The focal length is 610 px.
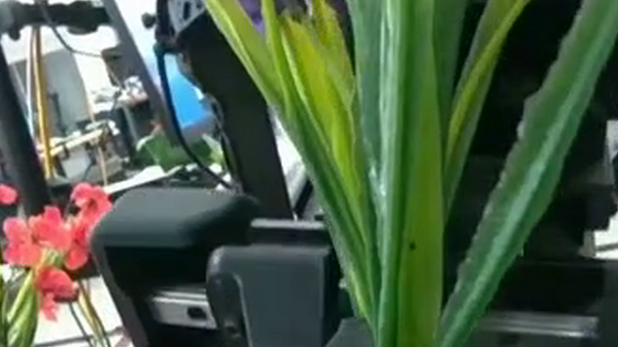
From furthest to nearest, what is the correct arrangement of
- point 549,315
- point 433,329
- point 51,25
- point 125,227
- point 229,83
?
point 51,25 → point 229,83 → point 125,227 → point 549,315 → point 433,329

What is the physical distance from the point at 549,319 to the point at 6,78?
3.250 ft

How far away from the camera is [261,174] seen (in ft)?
1.727

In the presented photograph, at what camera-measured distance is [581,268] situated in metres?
0.126

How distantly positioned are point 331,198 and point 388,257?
1.7 centimetres

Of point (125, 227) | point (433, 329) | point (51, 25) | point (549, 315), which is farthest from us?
point (51, 25)

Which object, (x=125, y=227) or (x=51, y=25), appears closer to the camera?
(x=125, y=227)

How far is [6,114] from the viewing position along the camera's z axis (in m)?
0.963

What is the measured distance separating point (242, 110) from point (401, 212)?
1.425 feet

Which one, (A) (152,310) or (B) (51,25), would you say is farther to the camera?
(B) (51,25)

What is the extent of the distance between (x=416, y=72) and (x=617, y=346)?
0.070m

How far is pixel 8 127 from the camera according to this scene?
96.6cm

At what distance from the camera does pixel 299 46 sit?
10.3 centimetres

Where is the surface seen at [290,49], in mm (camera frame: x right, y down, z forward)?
(-3, -20, 104)

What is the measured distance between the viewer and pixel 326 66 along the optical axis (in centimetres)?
10.2

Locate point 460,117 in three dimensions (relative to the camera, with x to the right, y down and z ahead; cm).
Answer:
(2.3, -0.8, 9.6)

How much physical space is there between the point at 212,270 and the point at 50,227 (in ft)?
1.142

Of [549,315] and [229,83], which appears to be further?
[229,83]

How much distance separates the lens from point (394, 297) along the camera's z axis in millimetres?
86

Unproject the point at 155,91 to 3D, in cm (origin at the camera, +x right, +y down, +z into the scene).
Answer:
(-20.6, -10.9, 85.3)

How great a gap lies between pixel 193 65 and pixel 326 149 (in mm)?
402

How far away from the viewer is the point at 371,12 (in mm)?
92

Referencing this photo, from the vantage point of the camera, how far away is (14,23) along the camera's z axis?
953mm
